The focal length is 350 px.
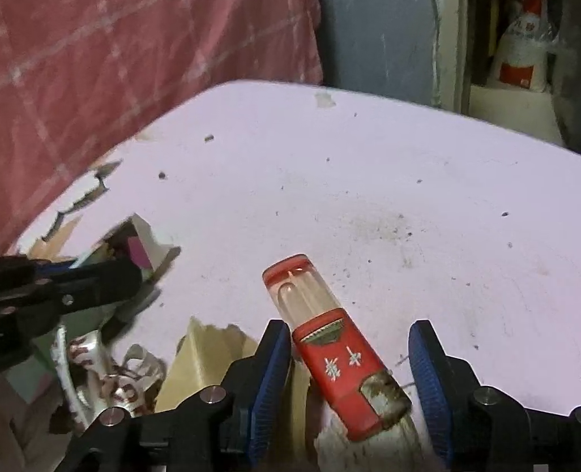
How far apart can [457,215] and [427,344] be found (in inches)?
3.37

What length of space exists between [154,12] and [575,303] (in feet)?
1.39

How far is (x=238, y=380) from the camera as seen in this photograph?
0.283 ft

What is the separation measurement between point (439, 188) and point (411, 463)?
0.14m

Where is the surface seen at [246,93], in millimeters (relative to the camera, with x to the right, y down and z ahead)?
(-44, -131, 303)

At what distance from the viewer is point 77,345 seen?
0.10 meters

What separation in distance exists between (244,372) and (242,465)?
29 mm

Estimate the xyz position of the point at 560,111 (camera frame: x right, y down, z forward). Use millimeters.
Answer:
(912, -446, 878)

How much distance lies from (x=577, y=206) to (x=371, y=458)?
0.16 metres

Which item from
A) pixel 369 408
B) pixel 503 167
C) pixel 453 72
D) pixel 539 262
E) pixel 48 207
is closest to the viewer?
pixel 369 408

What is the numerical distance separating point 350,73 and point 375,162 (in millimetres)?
559

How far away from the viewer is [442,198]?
0.542ft

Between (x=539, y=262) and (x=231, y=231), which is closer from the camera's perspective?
(x=539, y=262)

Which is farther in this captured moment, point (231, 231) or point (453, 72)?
point (453, 72)

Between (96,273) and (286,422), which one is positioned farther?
(96,273)

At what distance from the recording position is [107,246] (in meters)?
0.14

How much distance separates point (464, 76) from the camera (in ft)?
1.95

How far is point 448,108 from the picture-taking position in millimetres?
618

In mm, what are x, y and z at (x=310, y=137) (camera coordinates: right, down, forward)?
(12, -66, 227)

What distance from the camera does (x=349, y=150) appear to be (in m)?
0.21

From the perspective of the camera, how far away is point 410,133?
0.21 metres

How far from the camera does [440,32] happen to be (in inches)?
19.92

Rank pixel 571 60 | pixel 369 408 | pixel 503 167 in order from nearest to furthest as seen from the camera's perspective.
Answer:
1. pixel 369 408
2. pixel 503 167
3. pixel 571 60
